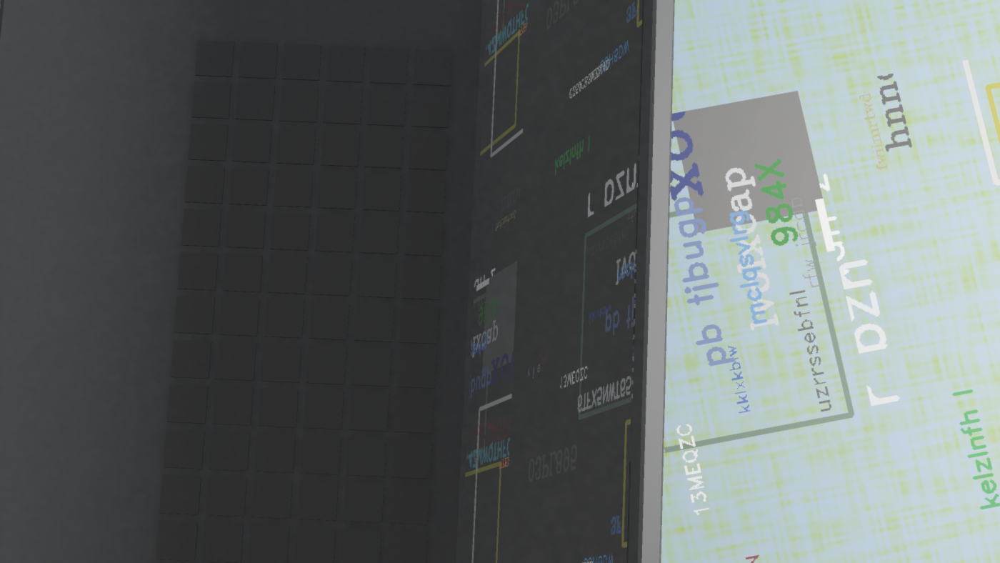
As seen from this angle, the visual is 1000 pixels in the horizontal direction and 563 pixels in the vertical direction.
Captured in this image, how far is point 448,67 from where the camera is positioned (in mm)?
836

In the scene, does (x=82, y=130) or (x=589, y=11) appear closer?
(x=589, y=11)

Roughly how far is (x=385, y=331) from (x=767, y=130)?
0.19 meters

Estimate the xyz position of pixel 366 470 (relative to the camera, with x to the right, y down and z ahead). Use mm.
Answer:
(-56, 78, 798)

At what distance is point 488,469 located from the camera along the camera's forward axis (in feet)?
2.50

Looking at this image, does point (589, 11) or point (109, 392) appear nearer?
point (589, 11)

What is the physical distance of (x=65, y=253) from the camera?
0.82 m

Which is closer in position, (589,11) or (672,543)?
(589,11)

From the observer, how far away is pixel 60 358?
2.653ft

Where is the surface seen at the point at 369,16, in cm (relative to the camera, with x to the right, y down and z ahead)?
(-5.7, -11.6, 84.2)

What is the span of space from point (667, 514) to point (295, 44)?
25.8 centimetres

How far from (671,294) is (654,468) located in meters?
0.22

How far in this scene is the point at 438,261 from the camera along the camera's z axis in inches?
32.20

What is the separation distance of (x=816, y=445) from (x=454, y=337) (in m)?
0.16

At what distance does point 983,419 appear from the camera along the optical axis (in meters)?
0.82

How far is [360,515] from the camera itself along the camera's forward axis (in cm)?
79.4

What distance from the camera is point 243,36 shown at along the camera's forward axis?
84.0 centimetres
